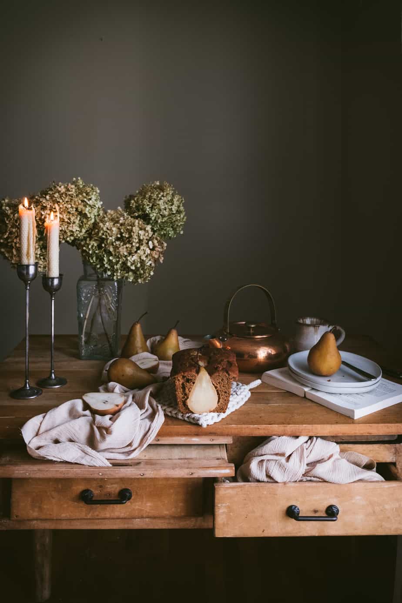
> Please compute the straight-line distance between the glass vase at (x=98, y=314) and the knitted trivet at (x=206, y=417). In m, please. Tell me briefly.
Somewhere around 0.49 metres.
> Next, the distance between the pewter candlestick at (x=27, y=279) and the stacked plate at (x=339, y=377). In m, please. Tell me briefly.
approx 0.70 metres
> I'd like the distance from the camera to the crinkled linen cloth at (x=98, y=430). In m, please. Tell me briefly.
Estimated at 1.51 metres.
